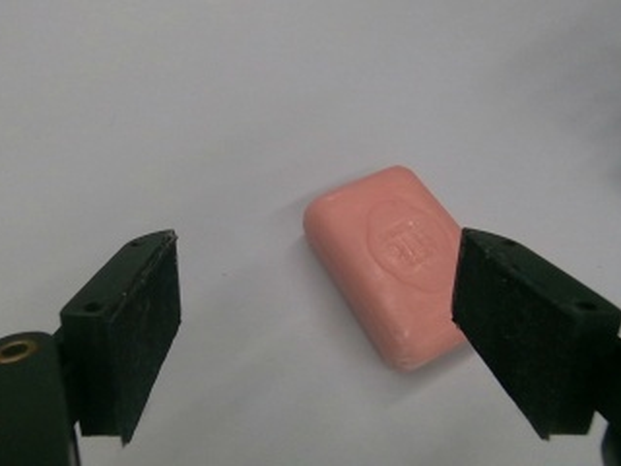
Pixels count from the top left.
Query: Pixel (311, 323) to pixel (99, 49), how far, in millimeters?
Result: Roughly 213 mm.
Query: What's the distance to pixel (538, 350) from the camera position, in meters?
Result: Roughly 0.076 m.
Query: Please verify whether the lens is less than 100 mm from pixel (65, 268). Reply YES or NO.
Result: NO.
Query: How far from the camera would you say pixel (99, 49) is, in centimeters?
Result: Roughly 25.0 cm.
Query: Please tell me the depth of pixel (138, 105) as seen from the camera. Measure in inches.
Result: Roughly 9.0 in.
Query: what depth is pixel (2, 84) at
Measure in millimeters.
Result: Roughly 228 mm.
